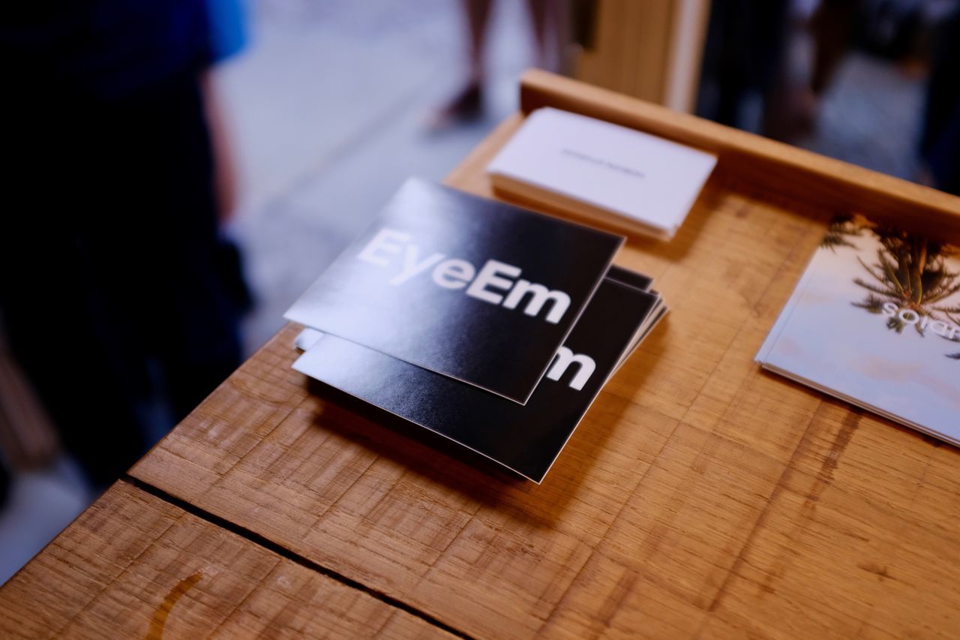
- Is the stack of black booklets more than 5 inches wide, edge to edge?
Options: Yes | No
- No
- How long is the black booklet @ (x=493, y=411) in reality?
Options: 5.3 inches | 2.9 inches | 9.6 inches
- 5.3 inches
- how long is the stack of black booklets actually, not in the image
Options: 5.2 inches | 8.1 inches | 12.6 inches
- 5.2 inches
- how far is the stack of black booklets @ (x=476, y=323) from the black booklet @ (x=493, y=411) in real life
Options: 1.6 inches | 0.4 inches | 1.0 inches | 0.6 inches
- 1.6 inches
